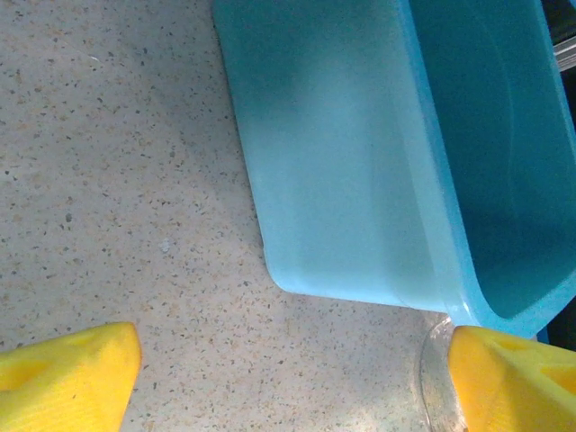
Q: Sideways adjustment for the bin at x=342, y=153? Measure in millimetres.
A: Right by 28mm
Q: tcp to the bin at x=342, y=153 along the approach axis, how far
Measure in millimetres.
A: About 130mm
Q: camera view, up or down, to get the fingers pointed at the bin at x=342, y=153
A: Up
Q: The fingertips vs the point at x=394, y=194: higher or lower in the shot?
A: Lower
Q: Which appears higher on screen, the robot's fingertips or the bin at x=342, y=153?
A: The bin at x=342, y=153
